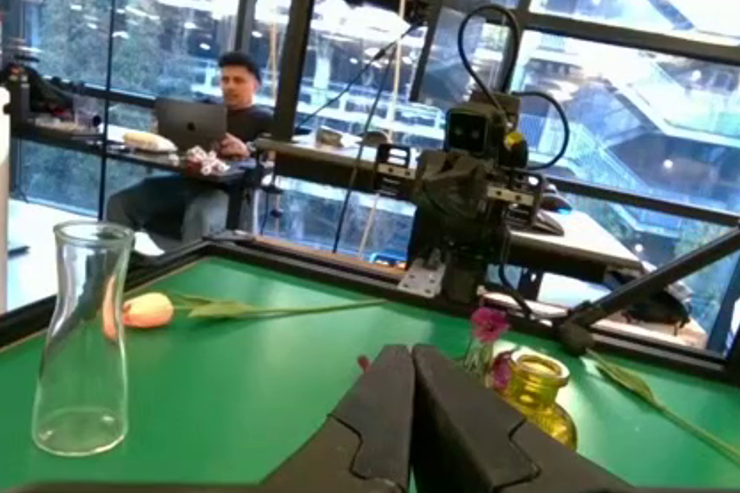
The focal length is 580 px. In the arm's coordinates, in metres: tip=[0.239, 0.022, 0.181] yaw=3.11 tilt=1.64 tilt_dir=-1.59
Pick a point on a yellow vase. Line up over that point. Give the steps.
Yellow vase: at (538, 373)
Going straight down, the gripper lands: below the image
Error right in the image ≈ 0.107 m
Error up in the image ≈ 0.193 m
Image right, in the arm's axes = (cos(yaw), sin(yaw)) = (cos(3.11), sin(3.11)) = (-1.000, 0.032)
Image up, in the arm's axes = (-sin(yaw), cos(yaw)) = (-0.032, -1.000)
Move = error right · image right + error up · image up = 0.107 · (-1.000, 0.032) + 0.193 · (-0.032, -1.000) = (-0.113, -0.190) m
Target = tip + move = (0.239, 0.022) + (-0.113, -0.190) = (0.126, -0.168) m
Length of the move = √((-0.113)² + (-0.190)²) = 0.221 m
Lined up before the move (within 0.02 m)? 0.221 ≥ 0.02, so no
